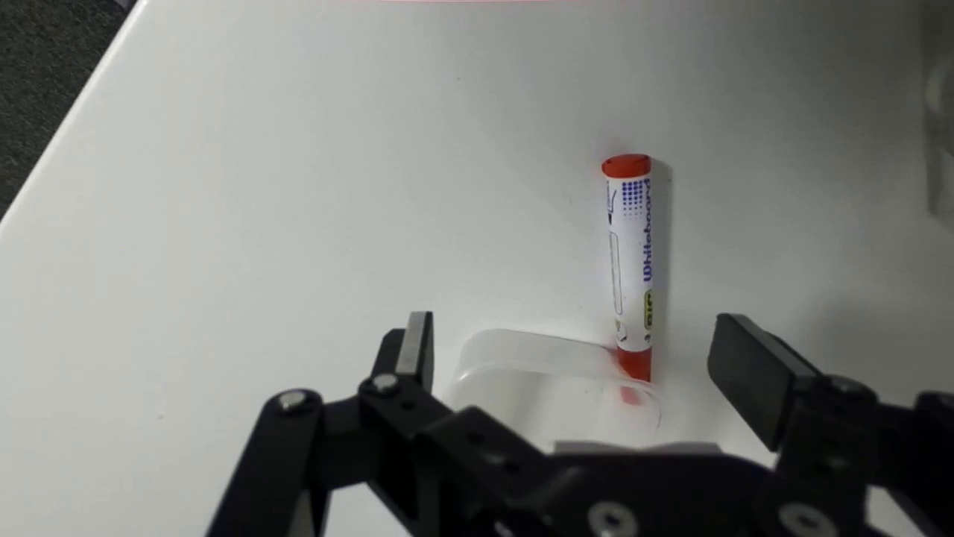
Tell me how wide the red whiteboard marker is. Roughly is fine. 2 cm
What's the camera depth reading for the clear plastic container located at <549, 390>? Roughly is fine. 30 cm
